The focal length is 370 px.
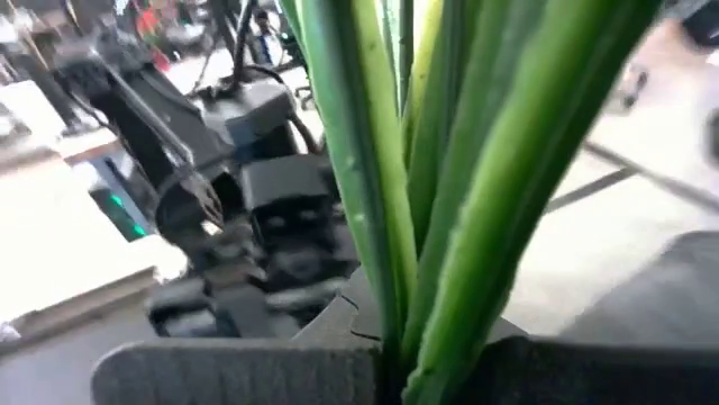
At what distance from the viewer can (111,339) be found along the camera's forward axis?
1.946ft

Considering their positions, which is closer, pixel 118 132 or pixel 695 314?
pixel 118 132

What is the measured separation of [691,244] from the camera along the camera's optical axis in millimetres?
622

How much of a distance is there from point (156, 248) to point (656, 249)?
6.037 feet

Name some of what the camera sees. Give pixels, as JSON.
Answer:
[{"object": "green stems", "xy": [427, 225]}]

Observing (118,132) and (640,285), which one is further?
(640,285)

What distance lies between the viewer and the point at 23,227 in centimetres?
275.4

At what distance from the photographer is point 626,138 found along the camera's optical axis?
7.125 ft

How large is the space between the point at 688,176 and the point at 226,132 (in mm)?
2358

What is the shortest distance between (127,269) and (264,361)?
82.1cm

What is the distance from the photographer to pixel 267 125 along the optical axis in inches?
9.71

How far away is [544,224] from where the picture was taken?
1.74 meters

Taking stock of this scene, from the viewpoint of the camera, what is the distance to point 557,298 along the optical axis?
142.0 centimetres

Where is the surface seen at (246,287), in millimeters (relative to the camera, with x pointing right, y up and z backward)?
(-68, -48, -214)

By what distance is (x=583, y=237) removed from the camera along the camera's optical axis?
163.4cm

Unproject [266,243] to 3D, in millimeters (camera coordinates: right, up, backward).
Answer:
(-58, -23, -222)

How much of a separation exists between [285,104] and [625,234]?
1833mm

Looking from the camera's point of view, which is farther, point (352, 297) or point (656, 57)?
point (656, 57)
